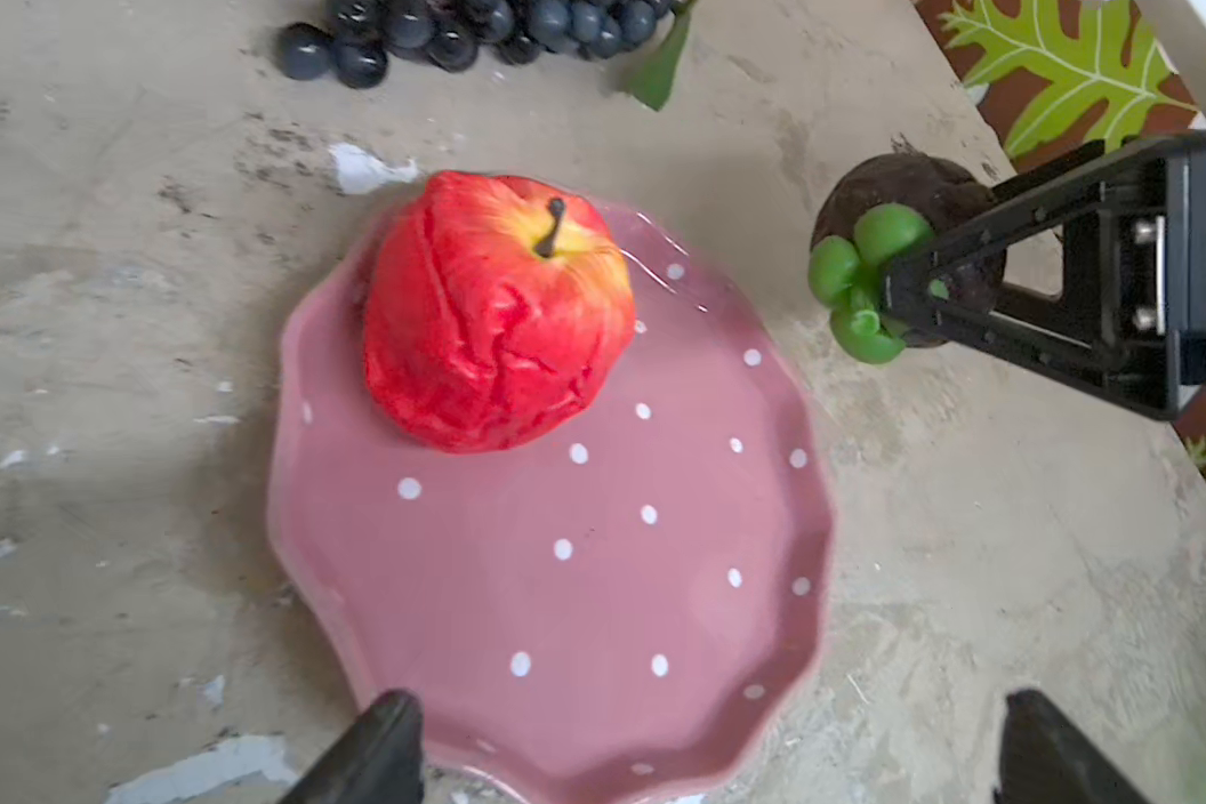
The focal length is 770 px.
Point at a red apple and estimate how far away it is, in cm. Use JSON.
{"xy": [492, 310], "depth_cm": 18.8}
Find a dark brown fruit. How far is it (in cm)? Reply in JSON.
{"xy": [909, 193], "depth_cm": 23.9}
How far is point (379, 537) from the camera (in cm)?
20.8
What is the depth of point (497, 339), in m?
0.19
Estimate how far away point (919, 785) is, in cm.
29.0
